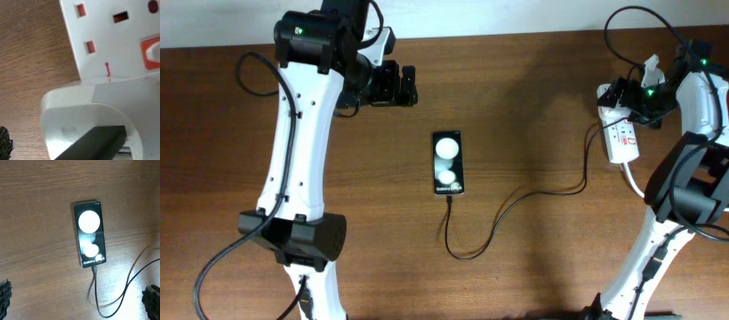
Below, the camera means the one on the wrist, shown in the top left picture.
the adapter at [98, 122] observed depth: 76 mm.
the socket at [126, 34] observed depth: 93 mm.
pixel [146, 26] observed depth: 88 mm.
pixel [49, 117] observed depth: 90 mm.
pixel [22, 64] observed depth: 174 mm.
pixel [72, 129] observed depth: 84 mm.
